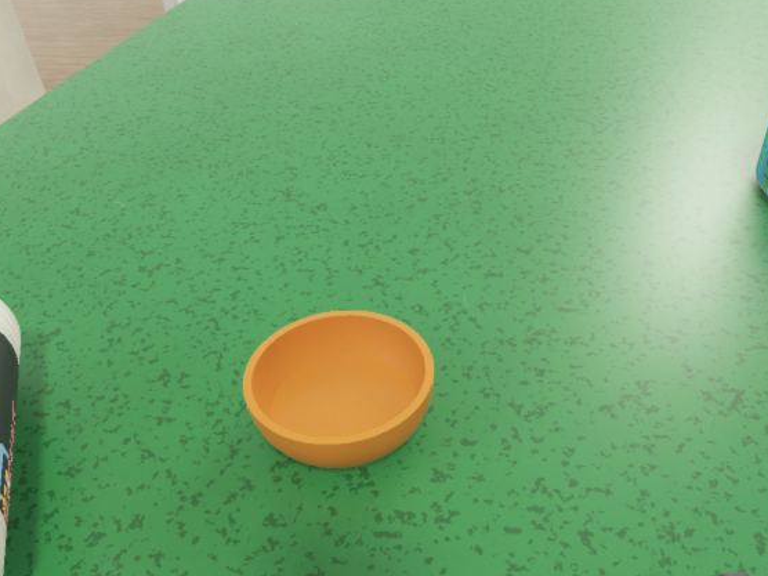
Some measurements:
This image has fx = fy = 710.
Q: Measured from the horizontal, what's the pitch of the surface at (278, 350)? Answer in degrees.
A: 84°
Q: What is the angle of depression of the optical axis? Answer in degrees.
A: 37°
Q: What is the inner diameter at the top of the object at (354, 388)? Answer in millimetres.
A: 50 mm
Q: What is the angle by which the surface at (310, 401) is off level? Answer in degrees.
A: 0°
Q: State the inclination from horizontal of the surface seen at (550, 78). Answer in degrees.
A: 0°
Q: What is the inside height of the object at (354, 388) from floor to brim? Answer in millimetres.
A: 14 mm
